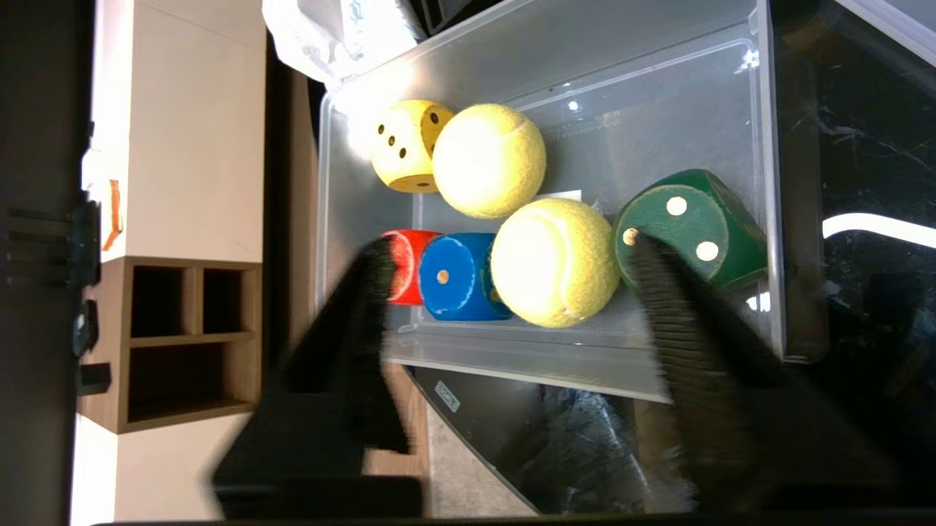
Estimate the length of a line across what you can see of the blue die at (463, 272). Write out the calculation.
Actual span ~ 4.9 cm
Endpoints: (461, 233), (466, 320)
Apparent span = sqrt((466 - 461)**2 + (320 - 233)**2) = 87 px
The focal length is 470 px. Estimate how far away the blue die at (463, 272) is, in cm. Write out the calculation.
Depth = focal length * actual span / apparent span = 470 * 4.9 / 87 = 26.5 cm
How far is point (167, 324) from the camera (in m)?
1.030
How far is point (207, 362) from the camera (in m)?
1.169
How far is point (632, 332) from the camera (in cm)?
24.4
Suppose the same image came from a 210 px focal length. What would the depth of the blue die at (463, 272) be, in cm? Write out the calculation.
Depth = focal length * actual span / apparent span = 210 * 4.9 / 87 = 11.8 cm
